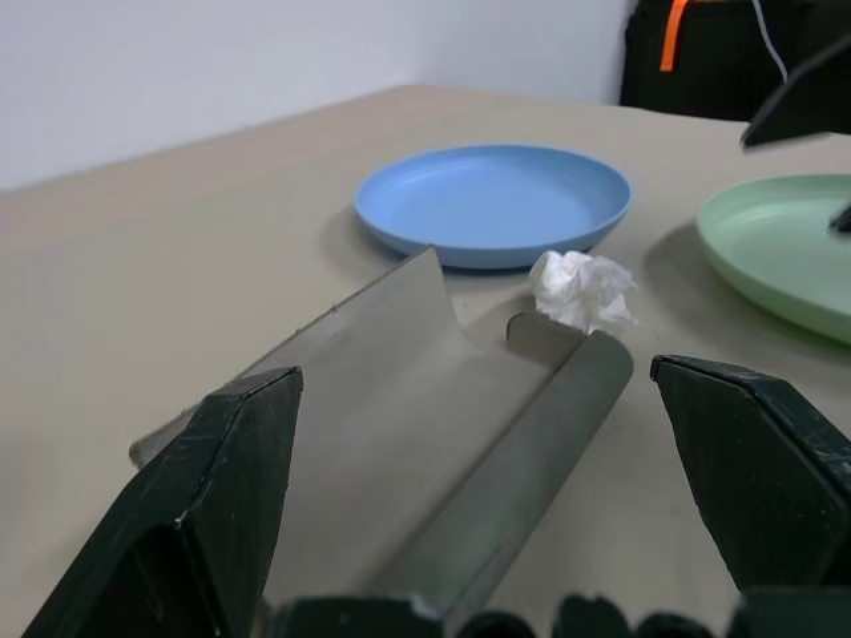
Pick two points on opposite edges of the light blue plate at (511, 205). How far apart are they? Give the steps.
True size ≈ 17.4 cm
Opposite edges: (358, 212), (629, 201)
Size in the image = √((629 − 358)² + (212 − 201)²) = 271 px
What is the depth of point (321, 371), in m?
0.184
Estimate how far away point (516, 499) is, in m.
0.149
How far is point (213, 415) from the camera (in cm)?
7.4
